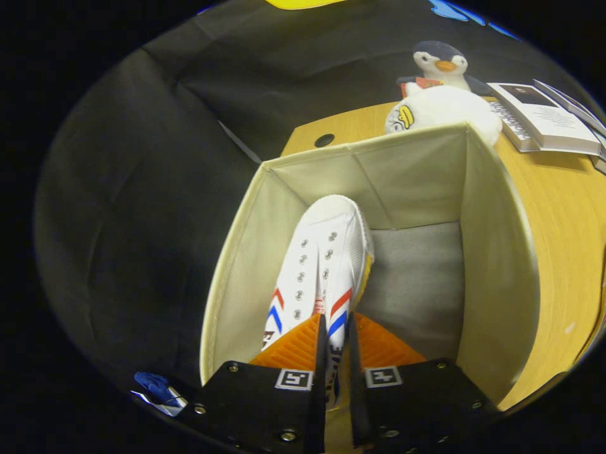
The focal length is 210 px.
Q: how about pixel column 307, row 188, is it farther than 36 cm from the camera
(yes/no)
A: No.
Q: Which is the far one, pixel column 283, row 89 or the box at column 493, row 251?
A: Pixel column 283, row 89.
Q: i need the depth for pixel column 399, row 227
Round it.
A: Approx. 26 cm.
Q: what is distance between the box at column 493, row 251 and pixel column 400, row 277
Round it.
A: Approx. 15 cm.
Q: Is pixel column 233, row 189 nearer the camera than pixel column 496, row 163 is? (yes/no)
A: No.
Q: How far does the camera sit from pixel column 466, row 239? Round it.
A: Approx. 17 cm.
